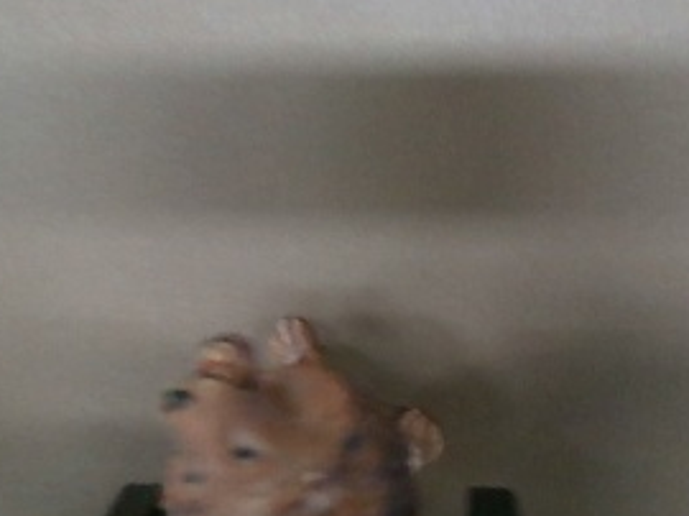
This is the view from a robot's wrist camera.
I need to know: is the lion statue near <289, 478> nearer the camera than the point at <37, 292> is?
a) No b) Yes
-> b
distance camera the point at <503, 274>
a) 7.3 inches b) 3.7 inches c) 1.8 inches
-> a
The point at <220, 512> and the point at <269, 254>: which of them is farther from the lens?
a) the point at <220, 512> b) the point at <269, 254>
-> b
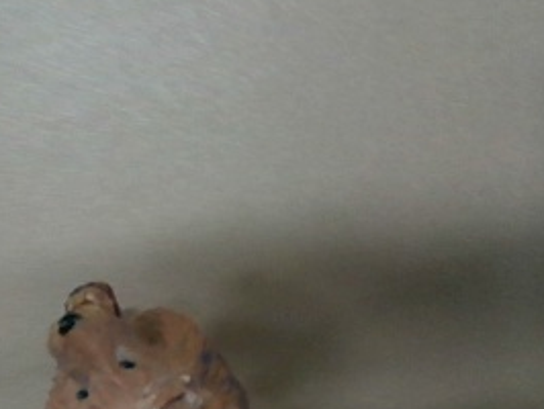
distance camera the point at <340, 48>
a) 7.4 inches b) 2.4 inches c) 5.1 inches d) 3.5 inches
-> a
